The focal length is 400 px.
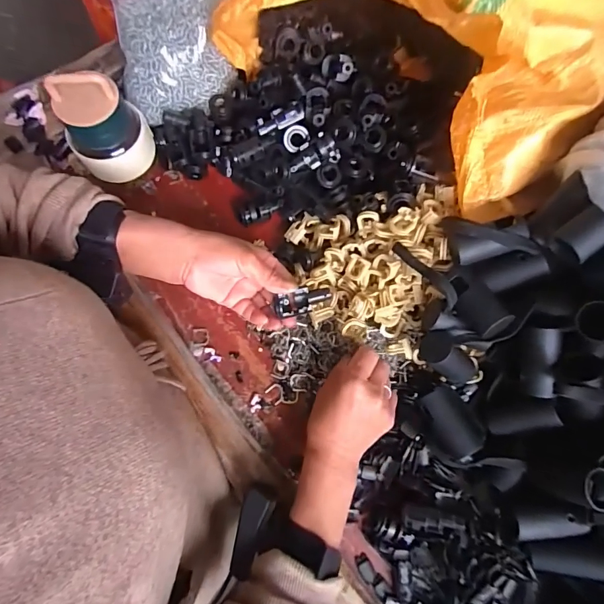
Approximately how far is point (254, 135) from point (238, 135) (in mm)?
18

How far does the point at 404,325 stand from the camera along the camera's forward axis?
404 millimetres

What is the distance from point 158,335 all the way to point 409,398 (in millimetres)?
264

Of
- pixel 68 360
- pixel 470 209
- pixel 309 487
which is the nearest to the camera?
pixel 68 360

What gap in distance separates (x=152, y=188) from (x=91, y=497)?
36.1 centimetres

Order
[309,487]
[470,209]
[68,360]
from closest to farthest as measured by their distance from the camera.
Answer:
[68,360], [309,487], [470,209]

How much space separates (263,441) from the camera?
402 millimetres

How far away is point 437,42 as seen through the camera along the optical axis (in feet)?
1.626

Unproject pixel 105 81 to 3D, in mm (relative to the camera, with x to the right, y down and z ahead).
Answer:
(-176, -198, 361)

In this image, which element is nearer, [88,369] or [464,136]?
[88,369]

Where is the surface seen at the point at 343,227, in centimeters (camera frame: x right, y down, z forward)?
(4.4, -7.8, 42.1)

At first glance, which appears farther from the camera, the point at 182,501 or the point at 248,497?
the point at 248,497

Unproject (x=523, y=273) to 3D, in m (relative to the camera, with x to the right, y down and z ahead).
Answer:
(0.194, -0.025, 0.353)

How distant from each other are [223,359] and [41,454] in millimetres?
232

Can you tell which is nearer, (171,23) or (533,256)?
(533,256)

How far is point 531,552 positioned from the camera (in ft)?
1.120

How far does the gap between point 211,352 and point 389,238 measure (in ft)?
0.714

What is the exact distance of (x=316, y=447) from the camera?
13.67 inches

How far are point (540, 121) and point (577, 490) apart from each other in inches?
12.21

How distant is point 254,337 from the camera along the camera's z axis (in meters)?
0.435

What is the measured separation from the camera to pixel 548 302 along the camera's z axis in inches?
13.73

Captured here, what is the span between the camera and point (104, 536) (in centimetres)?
20.4

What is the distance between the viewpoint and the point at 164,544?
9.45 inches
